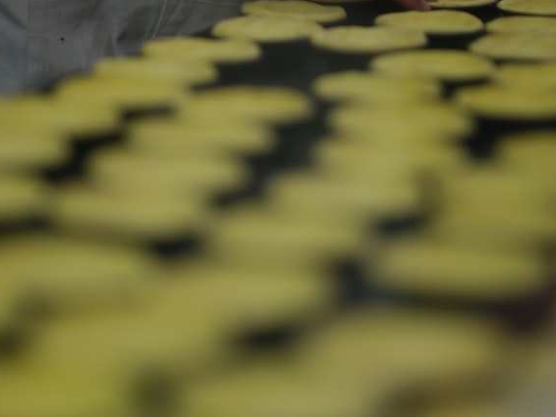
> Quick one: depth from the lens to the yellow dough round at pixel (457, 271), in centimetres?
89.4 centimetres
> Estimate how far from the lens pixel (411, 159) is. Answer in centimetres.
103.0 centimetres
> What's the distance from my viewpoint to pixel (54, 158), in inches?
40.5 inches
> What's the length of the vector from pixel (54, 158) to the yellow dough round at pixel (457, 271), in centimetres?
27.3 centimetres
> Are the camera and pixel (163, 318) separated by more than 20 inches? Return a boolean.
True
